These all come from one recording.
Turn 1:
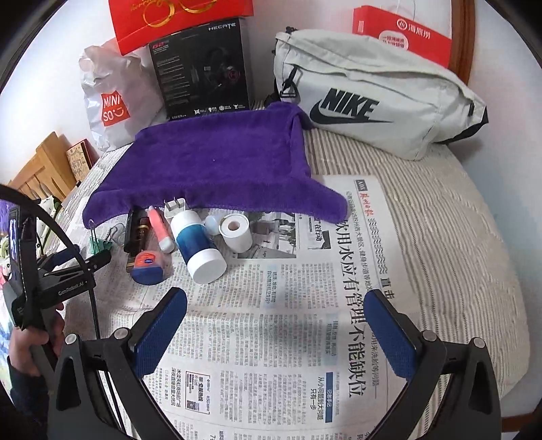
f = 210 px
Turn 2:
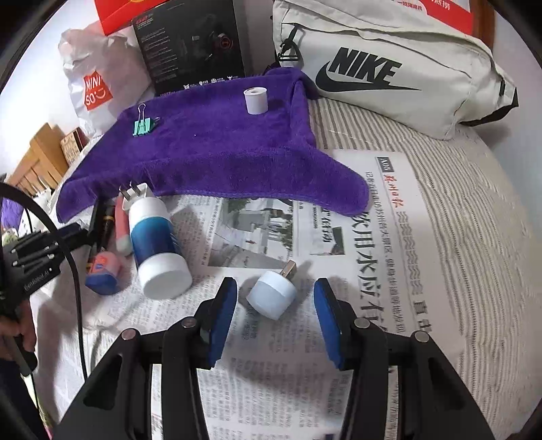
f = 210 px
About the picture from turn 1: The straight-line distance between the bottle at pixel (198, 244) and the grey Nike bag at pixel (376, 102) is 0.314m.
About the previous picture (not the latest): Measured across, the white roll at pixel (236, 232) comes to 0.027m.
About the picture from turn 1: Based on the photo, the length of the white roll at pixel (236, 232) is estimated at 0.041m.
